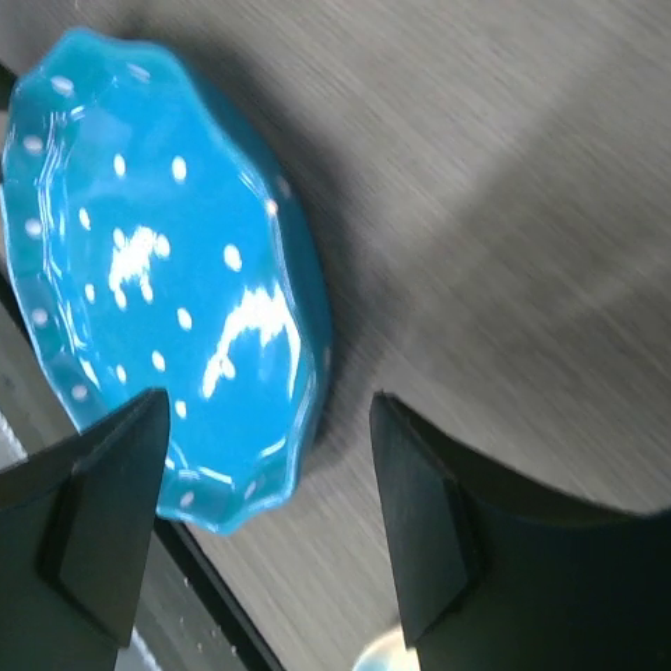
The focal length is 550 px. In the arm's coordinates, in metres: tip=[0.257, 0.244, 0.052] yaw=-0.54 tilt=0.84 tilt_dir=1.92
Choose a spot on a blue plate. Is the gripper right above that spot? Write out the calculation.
Blue plate: pixel (165, 264)
Where the gripper would land: (315, 374)
Offset right in the picture ~ -0.082 m
Offset up in the picture ~ 0.017 m
Picture right, in the arm's axes = (cos(yaw), sin(yaw)) = (cos(-0.54), sin(-0.54)) = (0.858, -0.514)
Picture up, in the arm's axes = (-sin(yaw), cos(yaw)) = (0.514, 0.858)
Move = offset right * picture right + offset up * picture up = -0.082 * (0.858, -0.514) + 0.017 * (0.514, 0.858) = (-0.062, 0.057) m
New position = tip + move = (0.257, 0.244) + (-0.062, 0.057) = (0.195, 0.301) m
Length of the move = sqrt((-0.062)**2 + 0.057**2) = 0.084 m
Lined up (within 0.02 m)? 0.084 >= 0.02, so no
